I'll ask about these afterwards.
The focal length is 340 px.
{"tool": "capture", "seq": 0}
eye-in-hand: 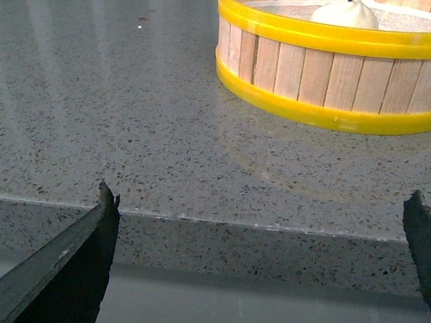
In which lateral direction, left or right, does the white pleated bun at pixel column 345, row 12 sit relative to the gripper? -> right
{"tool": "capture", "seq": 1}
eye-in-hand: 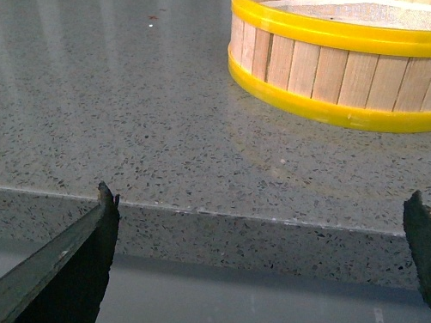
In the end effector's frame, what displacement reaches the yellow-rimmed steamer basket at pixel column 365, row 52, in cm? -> right: 7.4 cm, up: 1.2 cm, forward: 12.5 cm
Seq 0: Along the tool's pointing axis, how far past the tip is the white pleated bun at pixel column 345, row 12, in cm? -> 20.7 cm
